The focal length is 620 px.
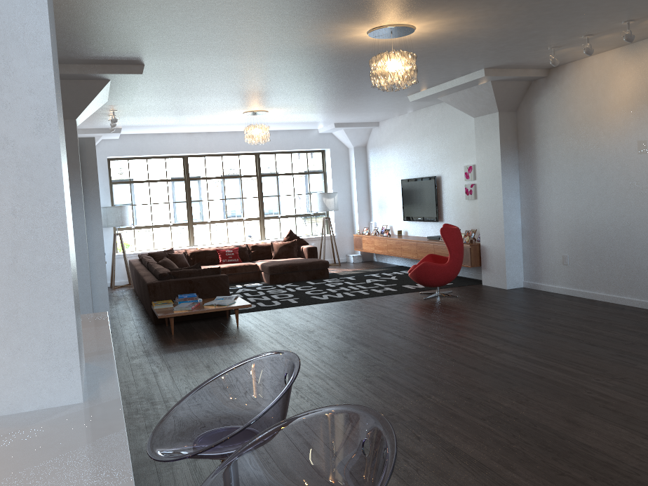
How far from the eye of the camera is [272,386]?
2.07 m

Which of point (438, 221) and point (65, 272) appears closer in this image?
point (65, 272)

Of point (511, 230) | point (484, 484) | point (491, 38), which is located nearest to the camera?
point (484, 484)

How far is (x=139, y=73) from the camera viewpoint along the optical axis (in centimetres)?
643

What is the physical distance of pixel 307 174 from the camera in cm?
1400

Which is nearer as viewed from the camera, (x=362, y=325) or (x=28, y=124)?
(x=28, y=124)

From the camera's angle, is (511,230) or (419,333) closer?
(419,333)

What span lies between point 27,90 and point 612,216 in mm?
6995

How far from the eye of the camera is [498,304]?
7.90 meters

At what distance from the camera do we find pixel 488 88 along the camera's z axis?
8.46m

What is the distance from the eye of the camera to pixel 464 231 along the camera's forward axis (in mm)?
10431

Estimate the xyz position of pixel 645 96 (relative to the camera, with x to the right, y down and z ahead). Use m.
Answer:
(3.54, -1.62, 6.85)

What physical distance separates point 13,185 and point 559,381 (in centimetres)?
409

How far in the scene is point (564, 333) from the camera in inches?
244

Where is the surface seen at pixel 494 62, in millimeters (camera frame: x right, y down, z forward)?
(2062, -2186, 7524)

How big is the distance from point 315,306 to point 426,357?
3.12 m

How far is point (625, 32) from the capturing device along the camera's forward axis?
5.96 meters

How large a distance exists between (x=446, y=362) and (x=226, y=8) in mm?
3438

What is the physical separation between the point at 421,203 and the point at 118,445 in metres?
10.2

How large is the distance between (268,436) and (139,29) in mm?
4450

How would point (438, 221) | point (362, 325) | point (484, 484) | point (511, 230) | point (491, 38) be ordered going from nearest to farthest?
point (484, 484), point (491, 38), point (362, 325), point (511, 230), point (438, 221)

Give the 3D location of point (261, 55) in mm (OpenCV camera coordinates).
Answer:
(-635, -1922, 6325)

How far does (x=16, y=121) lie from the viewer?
2024 mm
